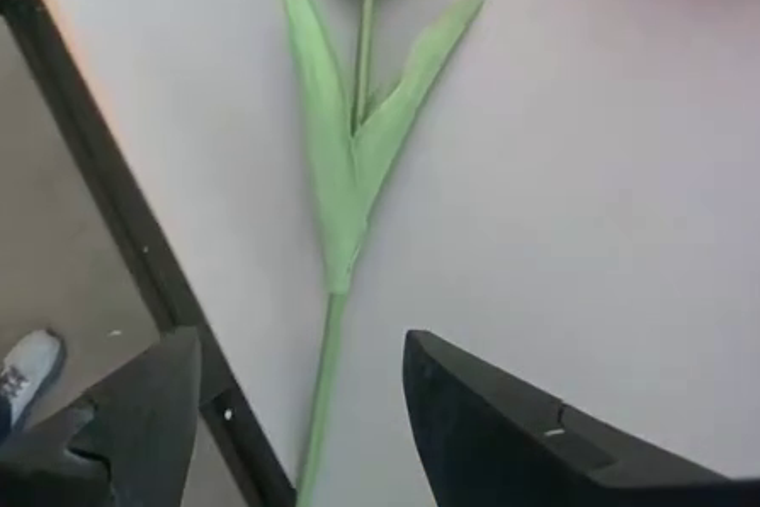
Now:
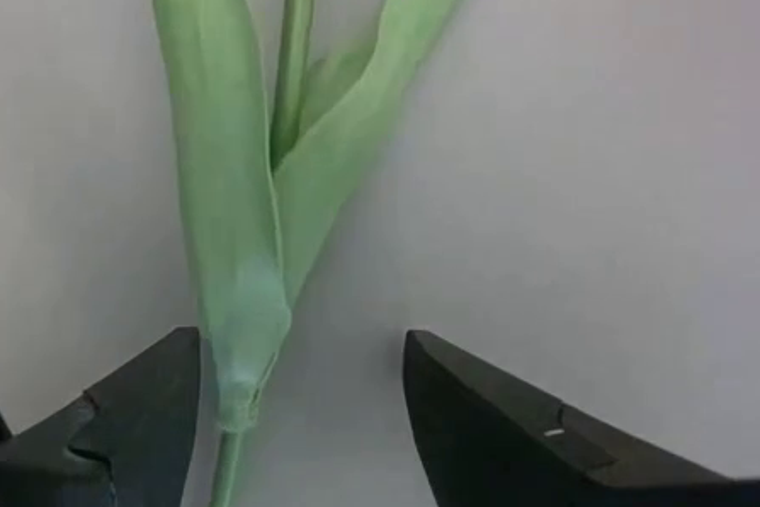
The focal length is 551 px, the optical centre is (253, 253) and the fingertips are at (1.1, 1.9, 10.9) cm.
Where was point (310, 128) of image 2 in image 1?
[374, 109]
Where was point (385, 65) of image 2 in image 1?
[410, 82]
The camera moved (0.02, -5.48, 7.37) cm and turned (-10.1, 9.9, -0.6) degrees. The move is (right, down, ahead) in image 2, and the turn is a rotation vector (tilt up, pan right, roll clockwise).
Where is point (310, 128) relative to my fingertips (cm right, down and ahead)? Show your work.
Match in image 1: (374, 109)
Lens distortion: small
Without the rotation = (374, 109) rotated by (10.1, -9.9, 0.6) degrees = (283, 5)
Parallax in y = 5 - 128 = -123 px
Pixels from centre = 5 - 253 = -248 px
Depth = (focal length * move down - pixels from centre * move ahead) / parallax = (551 * (-5.48) - (-248) * 7.37) / (-123) = (-3019.48 - (-1827.76)) / (-123) = -1191.72 / (-123) = 9.7 cm
Right of the camera = (x - centre x) * depth / focal length = (310 - 253) * 9.7 / 551 = 1.0 cm
Down from the camera = (y - centre y) * depth / focal length = (128 - 253) * 9.7 / 551 = -2.2 cm
Offset = (right, down, depth) - fingertips = (1.0, -2.2, 9.7) - (1.1, 1.9, 10.9) = (-0.1, -4.1, -1.2) cm
Between the fingers? no
